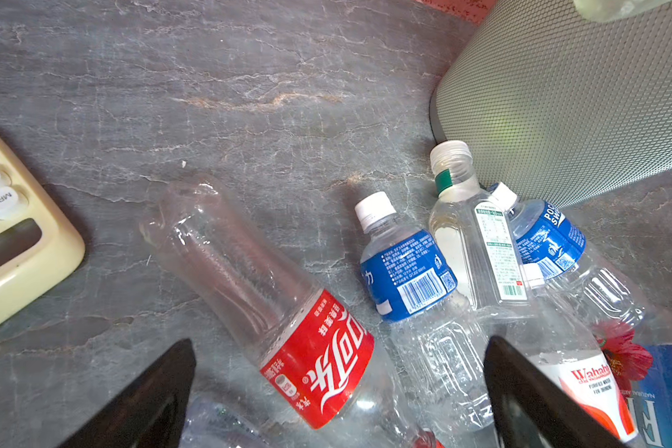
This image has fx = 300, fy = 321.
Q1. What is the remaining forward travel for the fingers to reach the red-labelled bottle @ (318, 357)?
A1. Around 51mm.

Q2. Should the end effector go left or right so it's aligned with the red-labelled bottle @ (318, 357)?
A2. Left.

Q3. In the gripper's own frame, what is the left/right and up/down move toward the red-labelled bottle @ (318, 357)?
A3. 10mm to the left / 72mm down.

